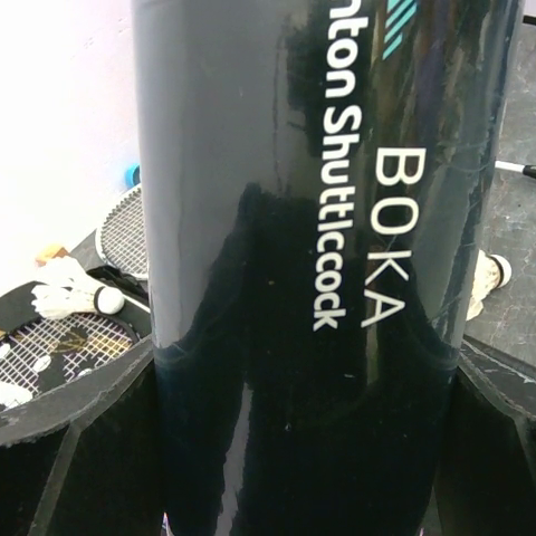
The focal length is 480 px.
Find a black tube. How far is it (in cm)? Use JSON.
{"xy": [304, 94], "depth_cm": 6.6}
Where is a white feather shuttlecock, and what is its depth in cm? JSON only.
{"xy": [70, 293], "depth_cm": 48.2}
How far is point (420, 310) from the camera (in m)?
0.082
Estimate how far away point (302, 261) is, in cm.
7.4
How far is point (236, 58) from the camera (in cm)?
6.6
